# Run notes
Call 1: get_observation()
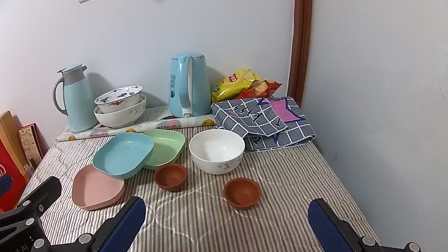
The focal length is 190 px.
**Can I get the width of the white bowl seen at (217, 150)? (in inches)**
about 4.9 inches

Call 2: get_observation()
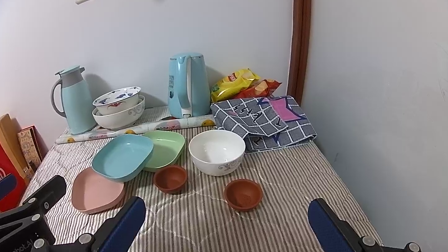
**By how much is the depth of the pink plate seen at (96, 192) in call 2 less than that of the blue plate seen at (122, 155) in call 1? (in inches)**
2.3 inches

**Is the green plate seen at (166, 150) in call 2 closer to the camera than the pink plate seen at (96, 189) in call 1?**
no

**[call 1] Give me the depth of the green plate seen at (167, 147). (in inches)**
about 19.9 inches

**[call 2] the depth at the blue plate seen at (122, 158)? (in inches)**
about 16.1 inches

